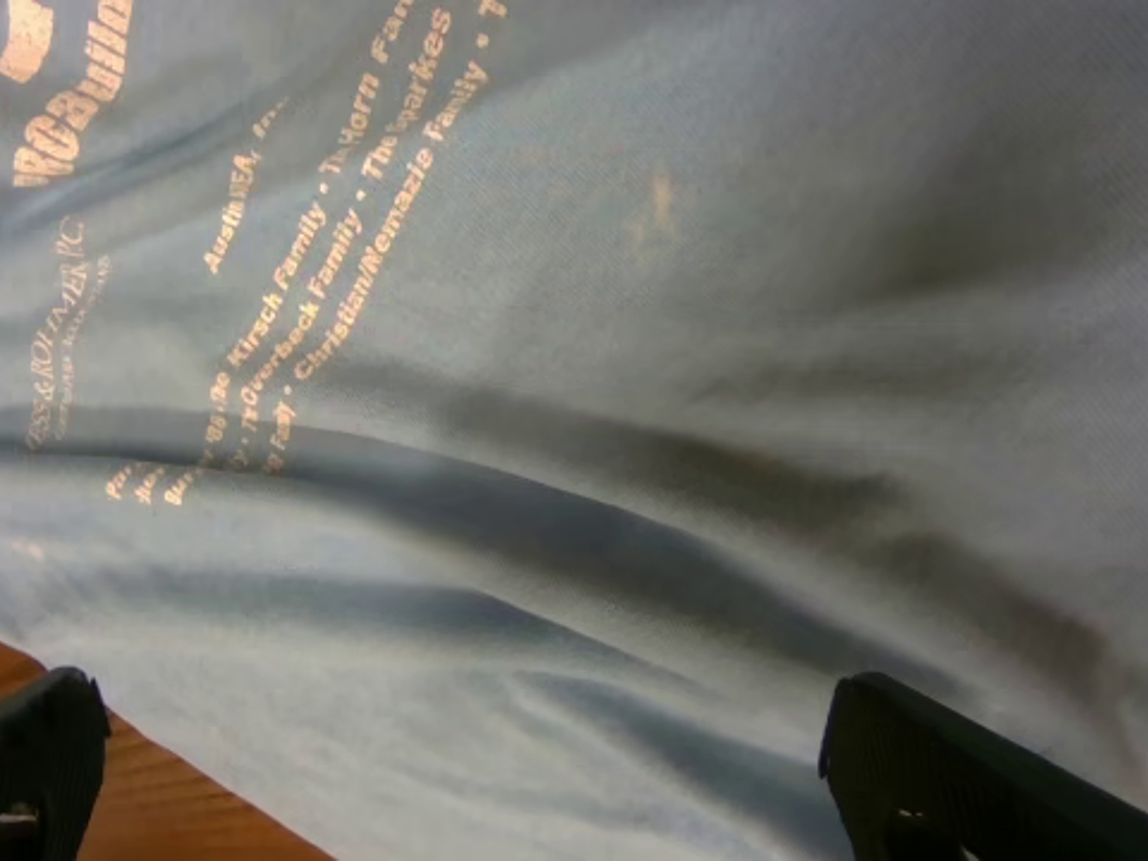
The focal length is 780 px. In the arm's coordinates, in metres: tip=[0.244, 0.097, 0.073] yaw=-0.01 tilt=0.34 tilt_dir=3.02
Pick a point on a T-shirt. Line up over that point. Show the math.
T-shirt: at (484, 381)
Going straight down, the gripper lands at: (595, 450)
Error right in the image: about -0.025 m
Error up in the image: about 0.013 m
Image right, in the arm's axes = (cos(yaw), sin(yaw)) = (cos(-0.01), sin(-0.01)) = (1.000, -0.010)
Image up, in the arm's axes = (-sin(yaw), cos(yaw)) = (0.010, 1.000)
Move = error right * image right + error up * image up = -0.025 * (1.000, -0.010) + 0.013 * (0.010, 1.000) = (-0.025, 0.013) m
New position = tip + move = (0.244, 0.097) + (-0.025, 0.013) = (0.219, 0.110) m
Distance to move = sqrt((-0.025)^2 + 0.013^2) = 0.028 m
Lined up already (within 0.02 m)? 0.028 >= 0.02, so no
